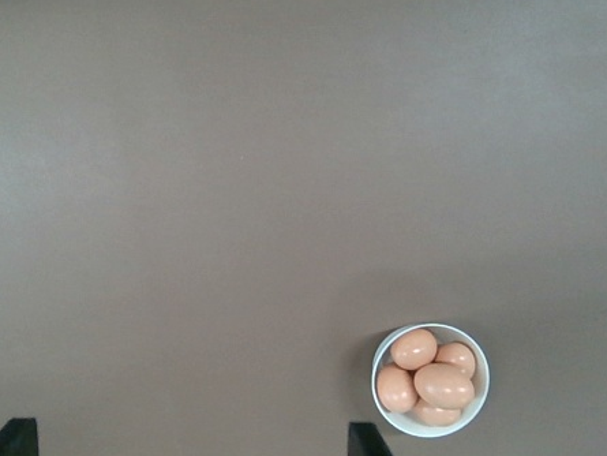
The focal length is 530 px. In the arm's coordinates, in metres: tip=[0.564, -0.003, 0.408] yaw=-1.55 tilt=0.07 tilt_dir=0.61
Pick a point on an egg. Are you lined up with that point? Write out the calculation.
Egg: pixel (442, 385)
Where the gripper would land: (233, 273)
Offset right in the picture ≈ 0.202 m
Offset up in the picture ≈ -0.100 m
Picture right, in the arm's axes = (cos(yaw), sin(yaw)) = (cos(-1.55), sin(-1.55)) = (0.021, -1.000)
Picture up, in the arm's axes = (-sin(yaw), cos(yaw)) = (1.000, 0.021)
Move = offset right × picture right + offset up × picture up = 0.202 × (0.021, -1.000) + (-0.100) × (1.000, 0.021) = (-0.096, -0.204) m
Goal = tip + move = (0.564, -0.003) + (-0.096, -0.204) = (0.468, -0.207) m
Distance to move = √((-0.096)² + (-0.204)²) = 0.225 m
Lined up (within 0.02 m)? 0.225 ≥ 0.02, so no
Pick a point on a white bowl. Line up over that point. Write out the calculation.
White bowl: pixel (445, 333)
Where the gripper would land: (233, 273)
Offset right in the picture ≈ 0.219 m
Offset up in the picture ≈ -0.061 m
Picture right, in the arm's axes = (cos(yaw), sin(yaw)) = (cos(-1.55), sin(-1.55)) = (0.021, -1.000)
Picture up, in the arm's axes = (-sin(yaw), cos(yaw)) = (1.000, 0.021)
Move = offset right × picture right + offset up × picture up = 0.219 × (0.021, -1.000) + (-0.061) × (1.000, 0.021) = (-0.056, -0.220) m
Goal = tip + move = (0.564, -0.003) + (-0.056, -0.220) = (0.508, -0.223) m
Distance to move = √((-0.056)² + (-0.220)²) = 0.227 m
Lined up before the move (within 0.02 m)? 0.227 ≥ 0.02, so no
